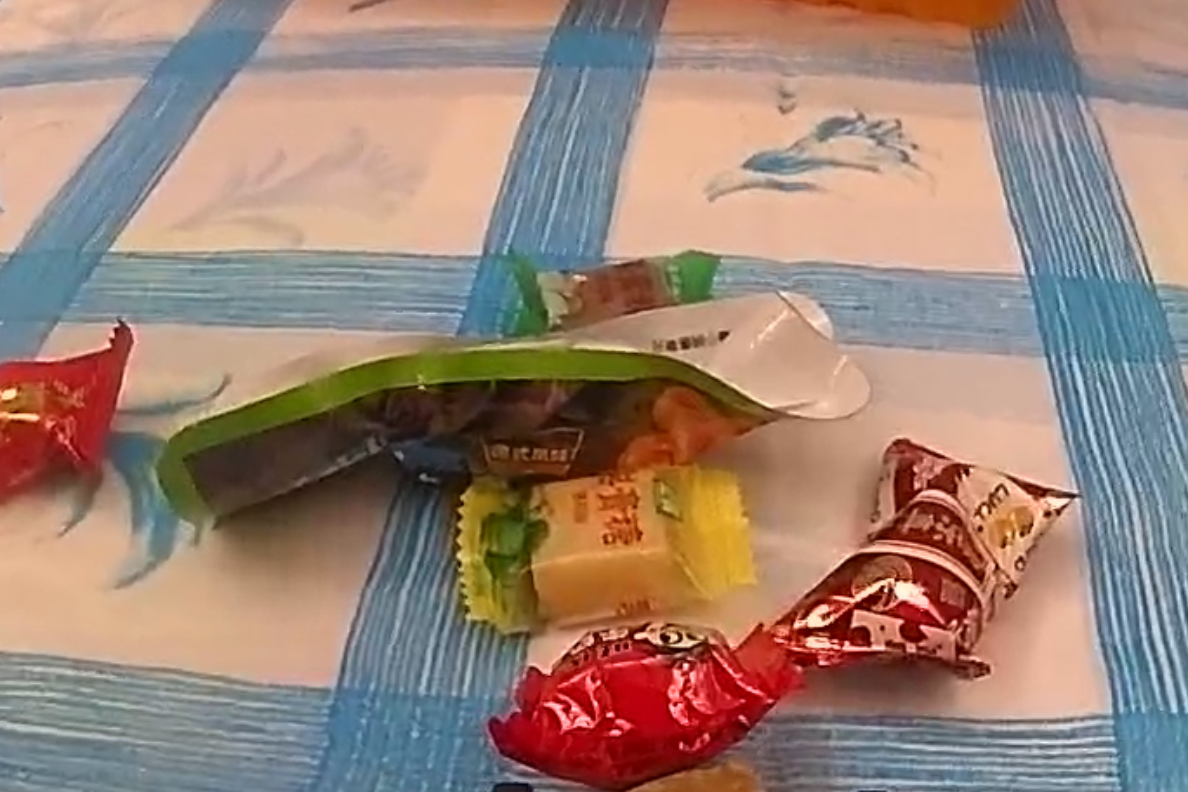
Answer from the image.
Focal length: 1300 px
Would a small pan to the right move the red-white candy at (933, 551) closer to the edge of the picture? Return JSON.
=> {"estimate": "no"}
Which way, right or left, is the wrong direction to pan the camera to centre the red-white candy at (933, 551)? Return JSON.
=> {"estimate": "left"}
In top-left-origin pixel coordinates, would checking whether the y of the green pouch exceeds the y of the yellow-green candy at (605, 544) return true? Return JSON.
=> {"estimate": "no"}
